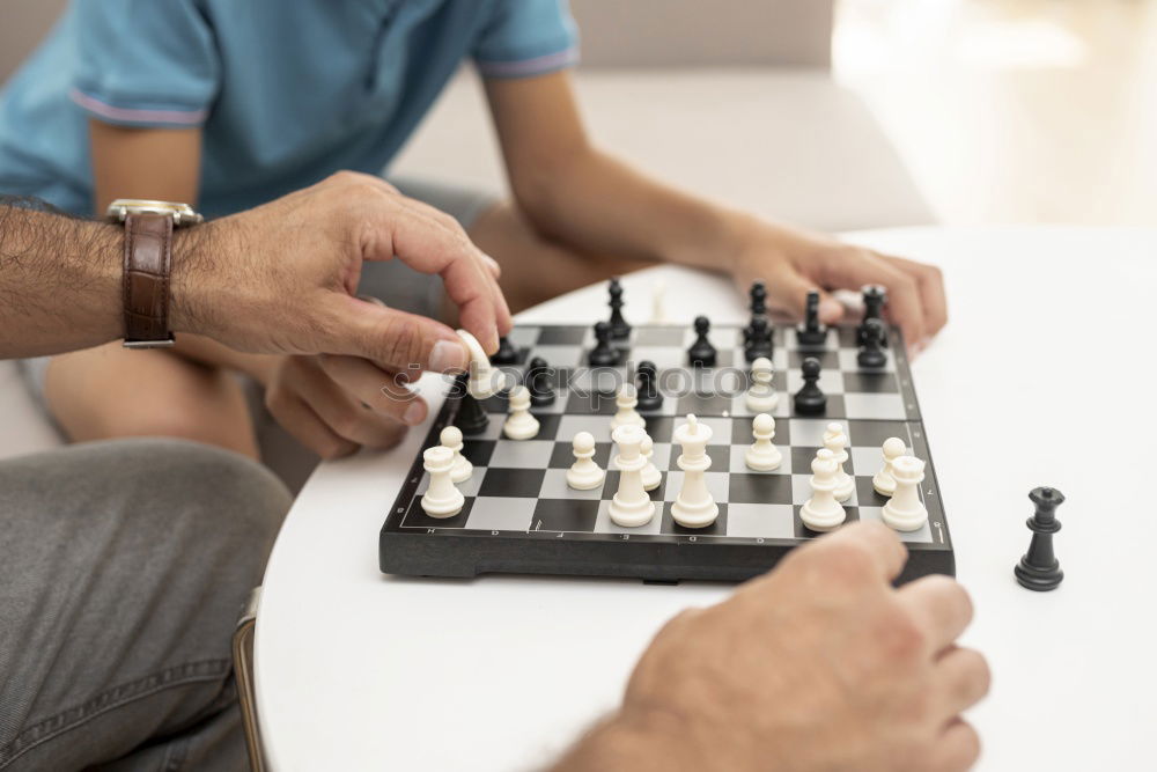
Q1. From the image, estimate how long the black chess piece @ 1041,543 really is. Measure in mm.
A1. 43 millimeters.

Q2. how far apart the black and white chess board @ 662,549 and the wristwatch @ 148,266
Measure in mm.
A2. 293 millimeters.

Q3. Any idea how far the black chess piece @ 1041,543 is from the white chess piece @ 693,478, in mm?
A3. 149 millimeters.

